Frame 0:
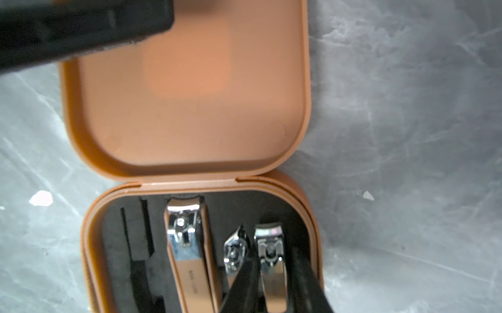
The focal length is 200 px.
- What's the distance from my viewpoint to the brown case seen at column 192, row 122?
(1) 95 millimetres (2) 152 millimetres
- 1
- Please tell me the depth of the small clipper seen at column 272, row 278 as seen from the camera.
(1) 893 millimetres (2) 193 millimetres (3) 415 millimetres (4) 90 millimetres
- 4
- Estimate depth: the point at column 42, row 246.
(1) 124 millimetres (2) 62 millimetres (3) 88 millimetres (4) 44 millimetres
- 1
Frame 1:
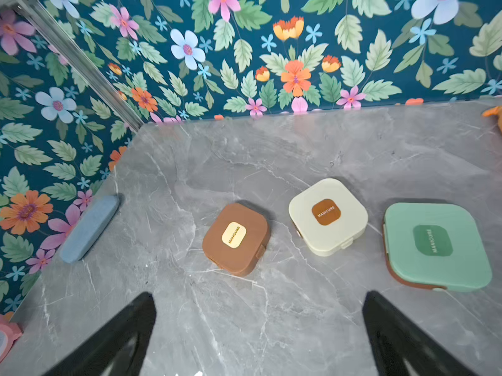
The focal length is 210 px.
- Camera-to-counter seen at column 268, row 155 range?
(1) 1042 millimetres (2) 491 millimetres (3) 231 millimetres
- 2
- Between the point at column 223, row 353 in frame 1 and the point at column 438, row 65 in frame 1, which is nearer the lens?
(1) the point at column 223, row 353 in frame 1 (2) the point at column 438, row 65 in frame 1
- 1
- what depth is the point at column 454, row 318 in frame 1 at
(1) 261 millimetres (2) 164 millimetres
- 1
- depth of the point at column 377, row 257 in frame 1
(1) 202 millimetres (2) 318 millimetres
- 2
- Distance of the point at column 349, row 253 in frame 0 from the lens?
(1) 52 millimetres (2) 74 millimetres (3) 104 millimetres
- 3
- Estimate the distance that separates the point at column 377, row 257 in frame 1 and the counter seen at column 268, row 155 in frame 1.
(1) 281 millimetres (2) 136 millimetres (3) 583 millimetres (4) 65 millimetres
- 1
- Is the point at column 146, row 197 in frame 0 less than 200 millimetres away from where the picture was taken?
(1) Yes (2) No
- 1
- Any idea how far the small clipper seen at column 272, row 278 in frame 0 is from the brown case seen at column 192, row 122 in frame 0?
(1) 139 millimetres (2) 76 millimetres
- 2
